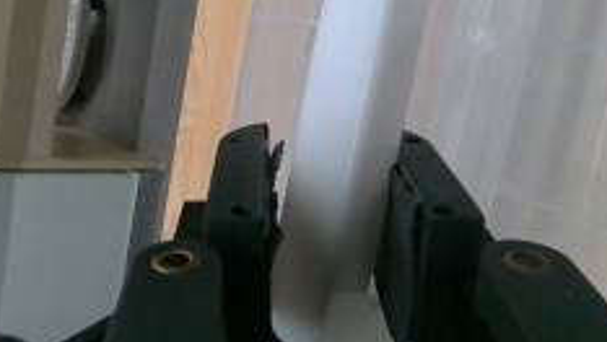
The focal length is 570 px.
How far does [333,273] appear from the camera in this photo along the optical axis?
9.3 centimetres

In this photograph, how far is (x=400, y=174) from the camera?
0.091 metres

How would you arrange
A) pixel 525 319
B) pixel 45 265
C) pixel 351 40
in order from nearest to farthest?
pixel 525 319, pixel 351 40, pixel 45 265

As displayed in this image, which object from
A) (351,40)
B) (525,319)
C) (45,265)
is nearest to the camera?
(525,319)

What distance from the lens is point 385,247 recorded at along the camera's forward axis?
0.305 ft

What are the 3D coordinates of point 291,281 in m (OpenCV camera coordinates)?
(-0.002, 0.019, 0.097)

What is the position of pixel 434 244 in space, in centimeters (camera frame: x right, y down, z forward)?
(1.8, 1.0, 7.9)

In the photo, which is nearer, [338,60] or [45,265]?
[338,60]

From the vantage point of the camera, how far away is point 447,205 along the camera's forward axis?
0.081m

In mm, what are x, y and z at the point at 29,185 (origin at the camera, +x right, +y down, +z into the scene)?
(-671, 35, 1337)

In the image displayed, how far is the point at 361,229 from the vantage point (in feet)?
0.305

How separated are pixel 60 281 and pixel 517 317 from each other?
5.130 ft

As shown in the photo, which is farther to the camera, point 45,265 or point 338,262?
point 45,265

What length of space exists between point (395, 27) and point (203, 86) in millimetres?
425

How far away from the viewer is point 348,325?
0.096 m

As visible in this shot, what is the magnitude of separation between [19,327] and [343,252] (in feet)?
5.064

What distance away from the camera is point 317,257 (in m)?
0.094

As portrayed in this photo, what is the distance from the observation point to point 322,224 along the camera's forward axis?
9.3 cm

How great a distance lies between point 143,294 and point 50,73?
1436 millimetres

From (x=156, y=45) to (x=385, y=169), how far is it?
1.637m

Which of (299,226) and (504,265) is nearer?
(504,265)

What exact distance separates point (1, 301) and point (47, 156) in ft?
1.222

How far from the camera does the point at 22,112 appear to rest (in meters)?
1.317
